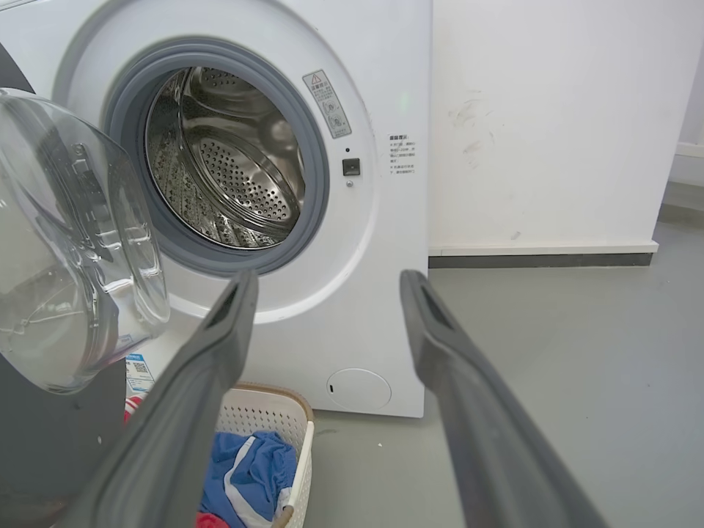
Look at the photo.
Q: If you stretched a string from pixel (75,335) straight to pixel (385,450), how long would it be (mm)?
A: 539 mm
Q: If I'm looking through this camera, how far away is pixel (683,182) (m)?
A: 1.397 m
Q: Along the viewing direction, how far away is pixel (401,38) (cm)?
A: 38.2 cm
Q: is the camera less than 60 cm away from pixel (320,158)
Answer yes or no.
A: Yes
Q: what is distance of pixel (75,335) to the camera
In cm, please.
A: 27.1 cm
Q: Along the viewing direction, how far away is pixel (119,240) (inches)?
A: 13.0 in
